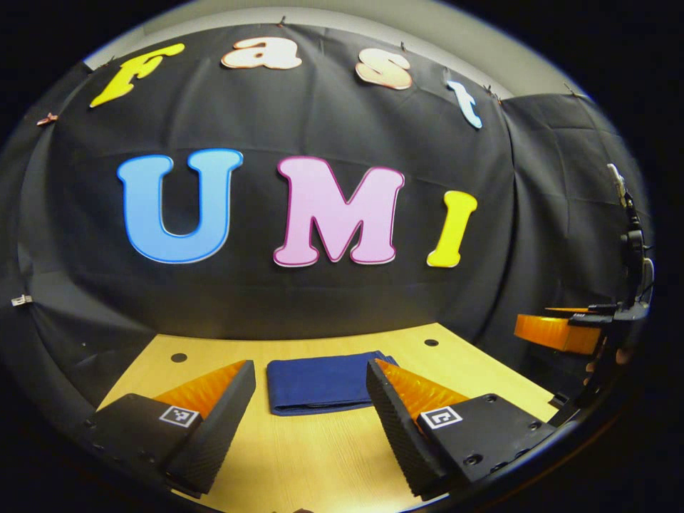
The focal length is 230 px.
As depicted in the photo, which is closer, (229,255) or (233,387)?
(233,387)

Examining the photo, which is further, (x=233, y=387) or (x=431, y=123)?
(x=431, y=123)

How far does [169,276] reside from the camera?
474mm

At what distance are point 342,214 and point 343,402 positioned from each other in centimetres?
51.8

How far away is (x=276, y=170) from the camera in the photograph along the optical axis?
50.5cm

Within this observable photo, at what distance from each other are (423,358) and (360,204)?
0.56m

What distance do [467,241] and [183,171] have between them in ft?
3.06

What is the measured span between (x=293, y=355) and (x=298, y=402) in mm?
215

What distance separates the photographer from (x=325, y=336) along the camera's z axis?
0.70 m

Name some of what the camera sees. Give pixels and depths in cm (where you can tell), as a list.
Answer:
- table [314,456]
- folded jeans [318,385]: 47.8 cm

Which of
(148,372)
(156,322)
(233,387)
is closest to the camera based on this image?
(233,387)

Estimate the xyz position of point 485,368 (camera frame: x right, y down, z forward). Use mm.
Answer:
(484, 401, 548)

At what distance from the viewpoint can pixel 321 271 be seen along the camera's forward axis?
60.6 cm

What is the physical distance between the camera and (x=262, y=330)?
0.63 meters

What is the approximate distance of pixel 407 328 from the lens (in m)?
0.80

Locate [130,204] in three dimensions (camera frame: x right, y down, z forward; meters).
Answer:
(-0.524, -0.159, 0.375)

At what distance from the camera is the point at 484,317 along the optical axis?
86.6 cm

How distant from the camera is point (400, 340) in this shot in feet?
2.39
